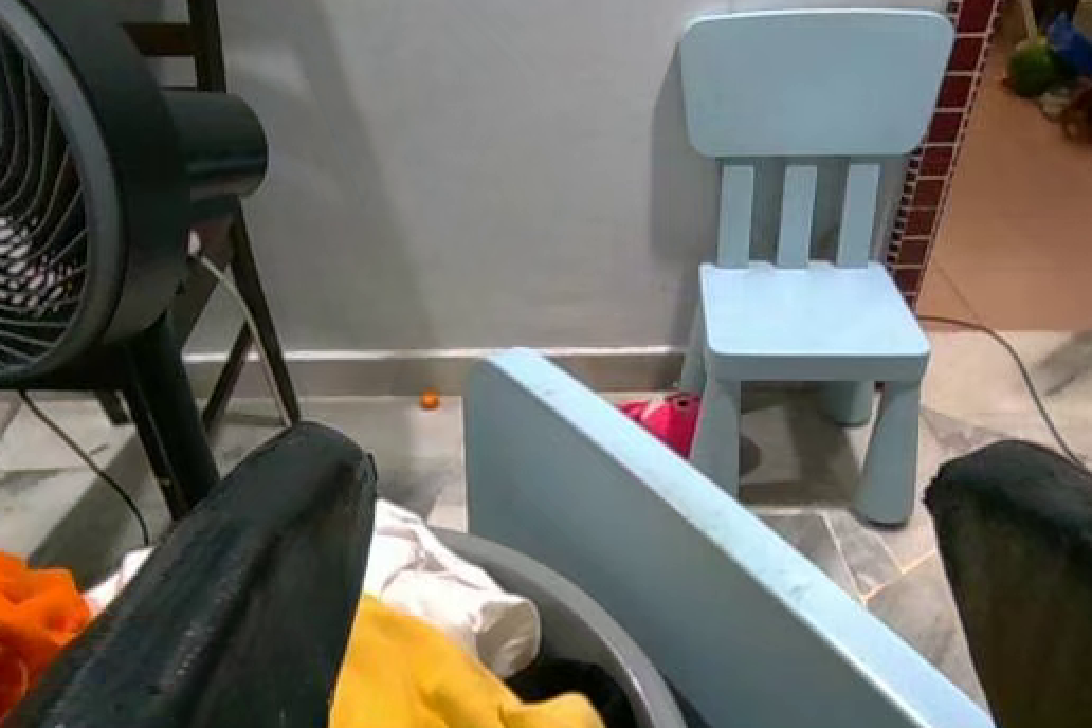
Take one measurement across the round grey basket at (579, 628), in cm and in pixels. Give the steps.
Physical size ≈ 3.4 cm
Edge pixels: (551, 657), (601, 608)
Size in pixels = √((601 - 551)² + (657 - 608)²) = 70 px
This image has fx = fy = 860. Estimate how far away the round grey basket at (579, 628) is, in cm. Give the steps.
Depth = focal length · physical size / size in pixels = 860 · 3.4 / 70 = 41.8 cm
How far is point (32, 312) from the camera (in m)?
0.556
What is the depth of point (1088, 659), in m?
0.074
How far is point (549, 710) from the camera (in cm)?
30.5
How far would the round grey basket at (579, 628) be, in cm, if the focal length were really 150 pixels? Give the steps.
Depth = focal length · physical size / size in pixels = 150 · 3.4 / 70 = 7.3 cm
